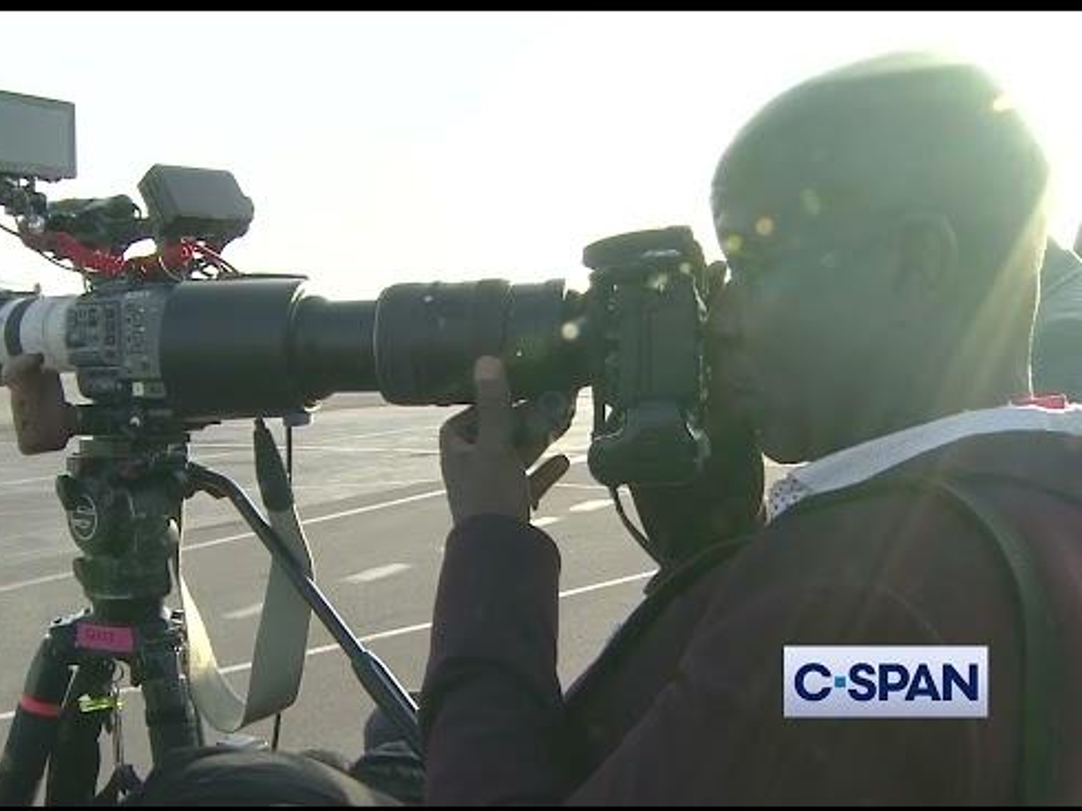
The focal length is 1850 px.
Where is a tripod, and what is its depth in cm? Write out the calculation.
Pixel: (138, 613)
Endpoints: (67, 803), (257, 423)
Apparent size = sqrt((257 - 67)^2 + (803 - 423)^2) = 425 px
Actual size ≈ 43.6 cm
Depth = focal length * actual size / apparent size = 1850 * 43.6 / 425 = 189.8 cm
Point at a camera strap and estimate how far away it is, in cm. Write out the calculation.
Pixel: (272, 628)
Endpoints: (230, 732), (270, 436)
Apparent size = sqrt((270 - 230)^2 + (732 - 436)^2) = 299 px
Actual size ≈ 31.4 cm
Depth = focal length * actual size / apparent size = 1850 * 31.4 / 299 = 194.3 cm
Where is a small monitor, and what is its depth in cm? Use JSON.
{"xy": [16, 135], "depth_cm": 199.2}
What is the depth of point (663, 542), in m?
1.637
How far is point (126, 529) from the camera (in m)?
1.888
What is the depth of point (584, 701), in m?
1.347
